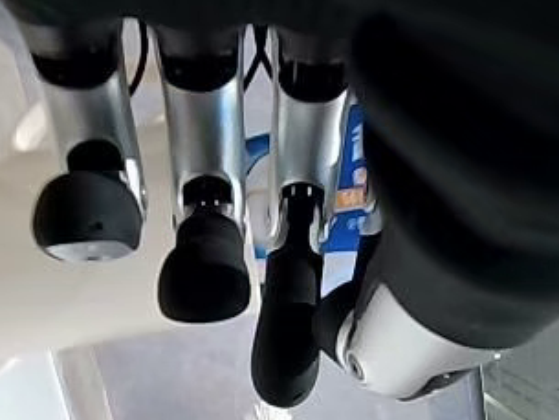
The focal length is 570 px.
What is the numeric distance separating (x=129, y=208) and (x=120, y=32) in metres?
0.036

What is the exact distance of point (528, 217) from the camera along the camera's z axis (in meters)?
0.058

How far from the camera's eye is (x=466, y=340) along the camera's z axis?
0.080 m

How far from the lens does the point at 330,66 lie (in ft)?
0.384

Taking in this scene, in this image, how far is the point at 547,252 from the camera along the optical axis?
6.0 centimetres

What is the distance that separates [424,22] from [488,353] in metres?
0.051

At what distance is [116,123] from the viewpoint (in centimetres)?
13.4

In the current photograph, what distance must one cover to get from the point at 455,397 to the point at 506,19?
481 mm

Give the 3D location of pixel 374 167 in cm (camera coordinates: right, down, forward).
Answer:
(1.1, -0.5, 7.0)

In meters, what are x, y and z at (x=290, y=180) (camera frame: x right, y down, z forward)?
(0.003, -0.006, 0.139)

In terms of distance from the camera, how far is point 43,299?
0.700ft

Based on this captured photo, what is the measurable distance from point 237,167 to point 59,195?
45 mm

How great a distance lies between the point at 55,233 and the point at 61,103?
27 mm

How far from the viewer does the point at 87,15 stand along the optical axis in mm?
78

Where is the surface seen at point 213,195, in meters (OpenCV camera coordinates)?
(-0.017, -0.003, 0.150)

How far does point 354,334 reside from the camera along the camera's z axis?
104 mm

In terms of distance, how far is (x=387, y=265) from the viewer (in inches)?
3.14
